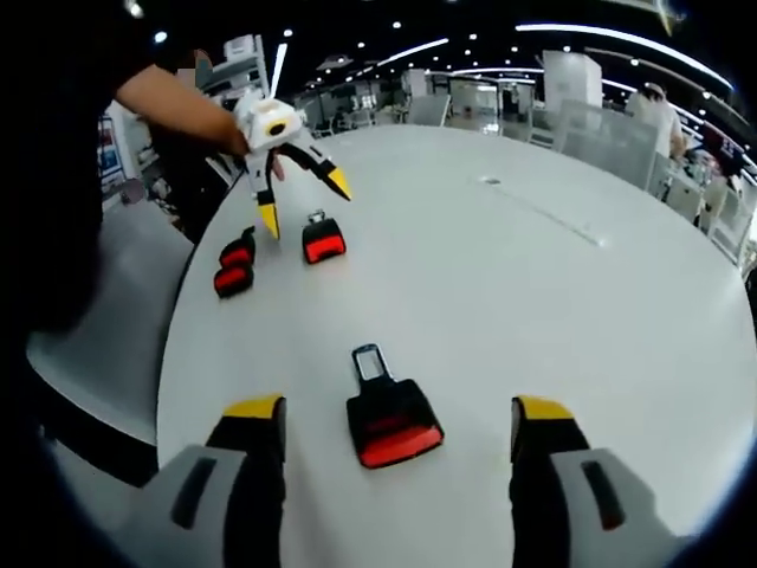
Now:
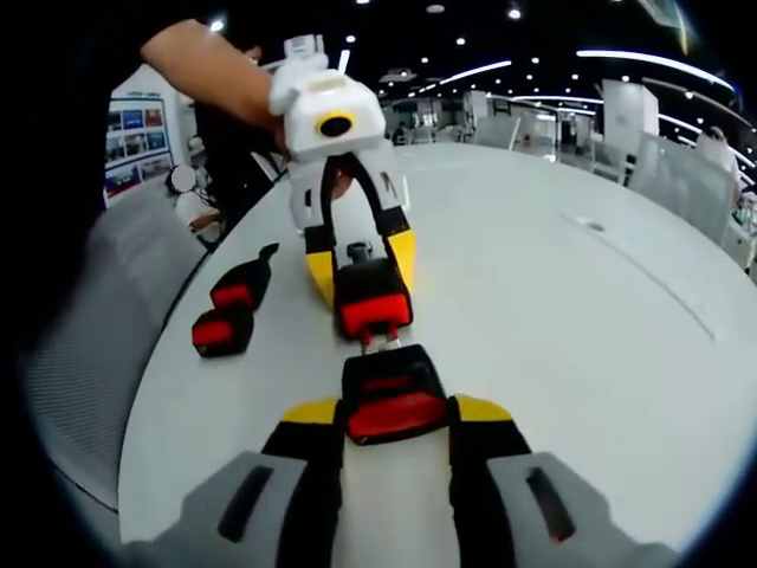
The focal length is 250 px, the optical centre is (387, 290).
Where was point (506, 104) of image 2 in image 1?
[446, 79]
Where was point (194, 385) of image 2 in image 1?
[219, 316]
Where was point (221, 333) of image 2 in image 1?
[238, 274]
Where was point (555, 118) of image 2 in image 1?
[496, 89]
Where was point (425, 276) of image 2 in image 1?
[358, 227]
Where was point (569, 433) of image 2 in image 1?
[447, 287]
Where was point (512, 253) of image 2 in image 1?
[418, 206]
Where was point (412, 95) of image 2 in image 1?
[349, 79]
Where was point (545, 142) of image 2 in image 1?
[487, 112]
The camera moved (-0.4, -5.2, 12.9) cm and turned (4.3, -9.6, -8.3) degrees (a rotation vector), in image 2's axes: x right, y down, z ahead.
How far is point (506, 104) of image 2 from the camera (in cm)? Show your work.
Match in image 1: (446, 79)
Lens distortion: too large to triangulate
Depth by eye ≈ 452.1 cm
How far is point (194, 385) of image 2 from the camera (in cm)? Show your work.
Match in image 1: (219, 316)
Lens distortion: too large to triangulate
Depth by eye ≈ 14.6 cm
